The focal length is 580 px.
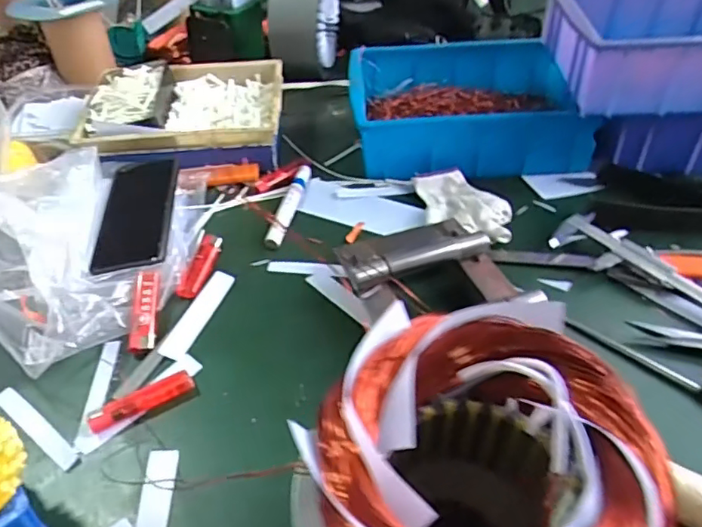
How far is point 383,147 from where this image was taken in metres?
0.670

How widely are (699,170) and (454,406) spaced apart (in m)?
0.558

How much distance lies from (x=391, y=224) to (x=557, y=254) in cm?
17.7

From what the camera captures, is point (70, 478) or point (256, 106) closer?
point (70, 478)

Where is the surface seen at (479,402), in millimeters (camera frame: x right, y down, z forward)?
(63, 68, 282)

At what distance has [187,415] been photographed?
467mm

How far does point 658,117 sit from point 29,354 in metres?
0.664

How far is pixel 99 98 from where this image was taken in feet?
2.403

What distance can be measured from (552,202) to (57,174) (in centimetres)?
56.5

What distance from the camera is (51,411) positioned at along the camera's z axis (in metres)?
0.474

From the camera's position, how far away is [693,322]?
0.537 m

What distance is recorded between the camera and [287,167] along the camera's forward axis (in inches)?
28.88

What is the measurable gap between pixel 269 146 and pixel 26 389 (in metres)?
0.373

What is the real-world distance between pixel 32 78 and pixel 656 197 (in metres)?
0.884

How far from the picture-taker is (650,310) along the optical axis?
54.4 centimetres

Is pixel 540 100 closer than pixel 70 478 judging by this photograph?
No

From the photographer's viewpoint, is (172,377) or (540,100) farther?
(540,100)

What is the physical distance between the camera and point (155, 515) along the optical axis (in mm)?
403

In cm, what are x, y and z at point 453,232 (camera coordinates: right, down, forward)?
(10.3, -3.2, 58.1)

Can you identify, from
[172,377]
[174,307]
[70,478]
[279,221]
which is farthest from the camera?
[279,221]

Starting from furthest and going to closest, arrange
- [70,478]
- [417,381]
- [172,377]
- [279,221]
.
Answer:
[279,221] → [172,377] → [70,478] → [417,381]

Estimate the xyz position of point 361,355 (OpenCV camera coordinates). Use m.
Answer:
(0.004, 0.040, 0.251)

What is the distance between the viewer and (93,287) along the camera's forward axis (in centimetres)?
54.4
